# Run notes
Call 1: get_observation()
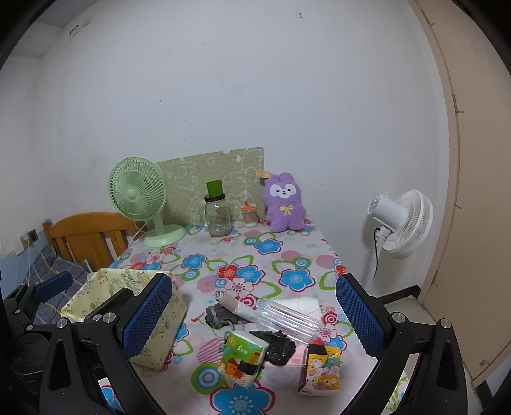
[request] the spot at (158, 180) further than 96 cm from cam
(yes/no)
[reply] no
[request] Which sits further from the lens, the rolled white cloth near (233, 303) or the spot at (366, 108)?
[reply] the spot at (366, 108)
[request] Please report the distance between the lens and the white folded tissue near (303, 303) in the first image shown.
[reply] 31.0 cm
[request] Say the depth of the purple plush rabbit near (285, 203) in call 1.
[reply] 65.7 cm
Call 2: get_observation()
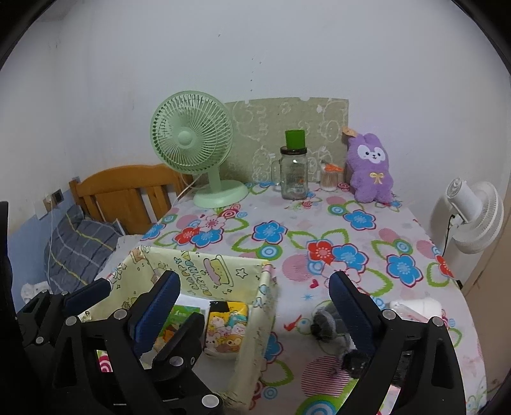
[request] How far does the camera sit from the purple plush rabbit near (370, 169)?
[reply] 46.3 cm
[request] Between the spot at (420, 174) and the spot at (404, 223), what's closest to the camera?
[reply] the spot at (404, 223)
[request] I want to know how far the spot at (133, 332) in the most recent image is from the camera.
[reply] 6.0 cm
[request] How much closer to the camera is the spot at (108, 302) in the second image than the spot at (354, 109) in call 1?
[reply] 46.3 cm
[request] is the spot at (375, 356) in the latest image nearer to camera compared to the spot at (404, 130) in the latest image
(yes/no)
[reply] yes
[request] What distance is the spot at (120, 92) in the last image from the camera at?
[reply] 56.3 cm
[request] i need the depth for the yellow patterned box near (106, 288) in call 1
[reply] 32.7 cm
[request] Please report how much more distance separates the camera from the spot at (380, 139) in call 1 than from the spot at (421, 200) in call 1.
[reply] 15.8 cm
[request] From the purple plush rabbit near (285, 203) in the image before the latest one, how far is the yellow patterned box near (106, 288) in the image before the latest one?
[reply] 58.7 cm
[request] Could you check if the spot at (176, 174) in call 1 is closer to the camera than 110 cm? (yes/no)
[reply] yes
